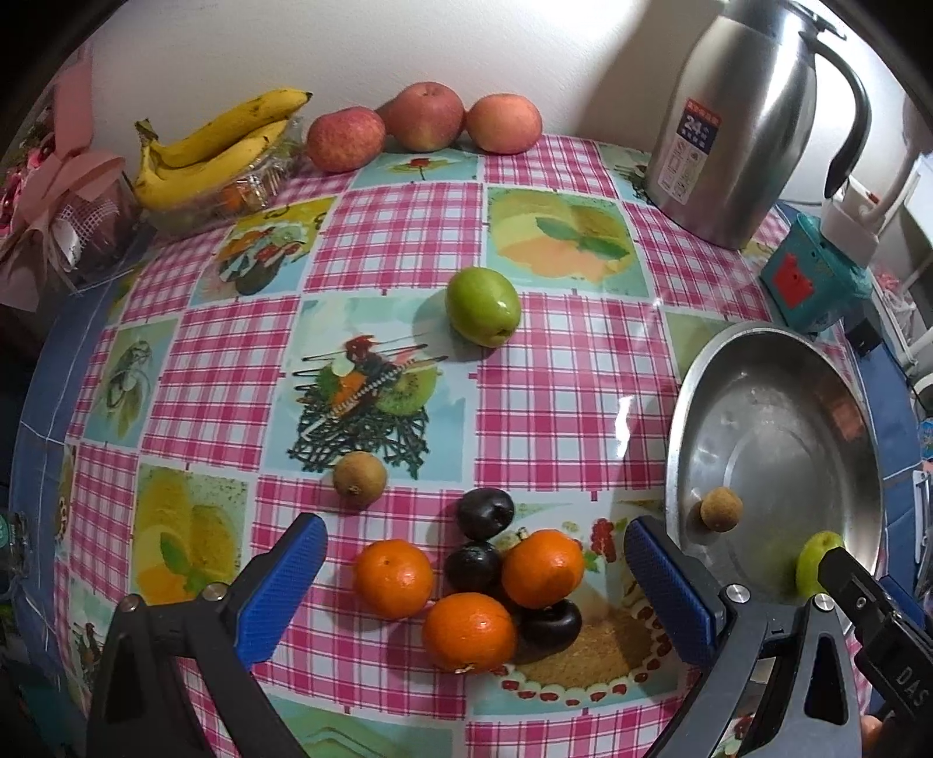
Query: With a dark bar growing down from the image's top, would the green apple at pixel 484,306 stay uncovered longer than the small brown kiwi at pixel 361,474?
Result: no
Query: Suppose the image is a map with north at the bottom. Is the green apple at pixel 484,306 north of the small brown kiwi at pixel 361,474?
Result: no
